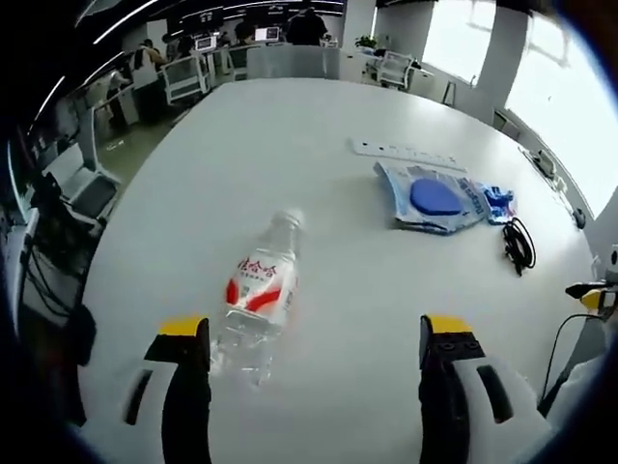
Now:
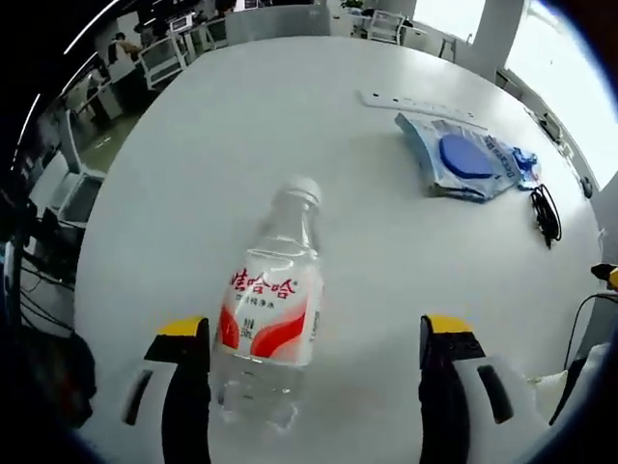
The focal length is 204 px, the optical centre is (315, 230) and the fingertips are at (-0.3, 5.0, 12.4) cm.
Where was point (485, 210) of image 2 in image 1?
[449, 241]
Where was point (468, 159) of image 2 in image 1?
[436, 199]
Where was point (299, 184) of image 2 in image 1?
[288, 212]
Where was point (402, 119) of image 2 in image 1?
[378, 166]
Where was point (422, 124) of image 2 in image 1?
[397, 170]
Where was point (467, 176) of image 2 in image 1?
[432, 213]
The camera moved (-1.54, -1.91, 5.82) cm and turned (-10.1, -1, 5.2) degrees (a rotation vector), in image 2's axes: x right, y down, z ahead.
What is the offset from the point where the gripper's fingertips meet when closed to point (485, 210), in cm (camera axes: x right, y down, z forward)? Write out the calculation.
In image 1: (449, 241)
Lens distortion: too large to triangulate
Depth: about 18.3 cm
Right of the camera: about 20.7 cm
Down from the camera: about -2.4 cm
Offset = (right, down, depth) - fingertips = (20.7, -2.4, 18.3) - (-0.3, 5.0, 12.4) = (21.0, -7.4, 5.9) cm
Between the fingers? no
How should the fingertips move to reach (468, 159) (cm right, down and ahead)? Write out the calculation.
In image 1: (436, 199)
Lens distortion: too large to triangulate
Depth: about 20.0 cm
Right of the camera: about 20.2 cm
Down from the camera: about -9.2 cm
Offset = (right, down, depth) - fingertips = (20.2, -9.2, 20.0) - (-0.3, 5.0, 12.4) = (20.5, -14.2, 7.6) cm
Between the fingers? no
